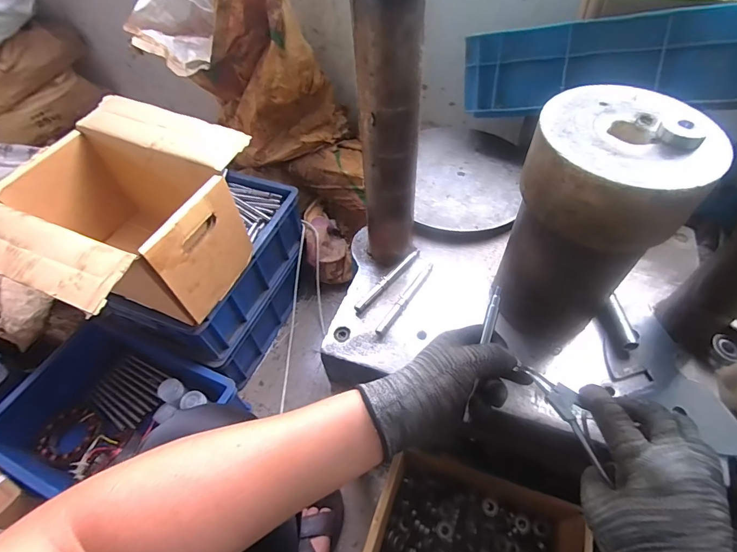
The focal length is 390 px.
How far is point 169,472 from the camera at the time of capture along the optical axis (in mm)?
292

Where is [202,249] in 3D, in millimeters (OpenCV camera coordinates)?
(-271, -42, 656)

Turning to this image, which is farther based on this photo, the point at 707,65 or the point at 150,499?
the point at 707,65

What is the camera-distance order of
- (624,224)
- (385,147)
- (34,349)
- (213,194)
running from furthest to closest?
1. (34,349)
2. (213,194)
3. (385,147)
4. (624,224)

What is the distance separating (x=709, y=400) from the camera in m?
0.417

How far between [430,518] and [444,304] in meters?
0.441

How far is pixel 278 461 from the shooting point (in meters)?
0.304

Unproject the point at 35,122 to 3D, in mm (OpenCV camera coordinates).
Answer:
(-997, -460, 1230)

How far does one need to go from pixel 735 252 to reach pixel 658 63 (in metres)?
0.310

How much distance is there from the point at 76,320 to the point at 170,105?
89.8 centimetres

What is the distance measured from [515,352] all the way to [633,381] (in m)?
0.134

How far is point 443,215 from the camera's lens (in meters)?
0.598

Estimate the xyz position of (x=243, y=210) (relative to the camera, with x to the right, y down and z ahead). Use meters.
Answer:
(-0.282, -0.147, 0.904)

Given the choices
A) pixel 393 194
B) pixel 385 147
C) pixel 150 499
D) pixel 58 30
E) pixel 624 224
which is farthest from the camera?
pixel 58 30

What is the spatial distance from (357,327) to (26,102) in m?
1.321

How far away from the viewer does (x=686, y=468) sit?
266mm

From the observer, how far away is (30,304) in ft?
2.607

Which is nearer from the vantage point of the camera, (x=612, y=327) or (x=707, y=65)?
(x=612, y=327)

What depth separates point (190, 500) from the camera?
0.926 feet

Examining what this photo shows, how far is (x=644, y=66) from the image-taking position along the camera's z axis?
53.8 cm

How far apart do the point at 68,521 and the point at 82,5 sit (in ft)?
4.837

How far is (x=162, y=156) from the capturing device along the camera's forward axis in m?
0.685
